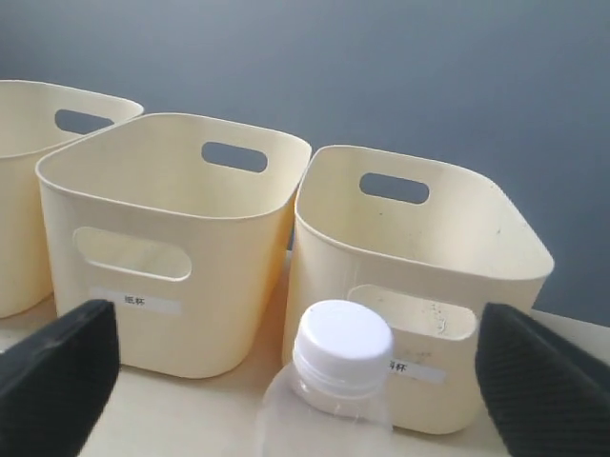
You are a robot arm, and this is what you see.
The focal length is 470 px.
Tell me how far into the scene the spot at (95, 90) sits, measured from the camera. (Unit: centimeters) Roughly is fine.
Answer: 91
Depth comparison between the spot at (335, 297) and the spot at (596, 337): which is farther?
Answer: spot at (596, 337)
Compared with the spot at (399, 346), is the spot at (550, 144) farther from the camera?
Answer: yes
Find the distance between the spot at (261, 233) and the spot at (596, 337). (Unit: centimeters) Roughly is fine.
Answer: 40
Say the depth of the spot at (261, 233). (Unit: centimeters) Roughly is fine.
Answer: 31
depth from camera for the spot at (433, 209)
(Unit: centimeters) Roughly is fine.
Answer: 51
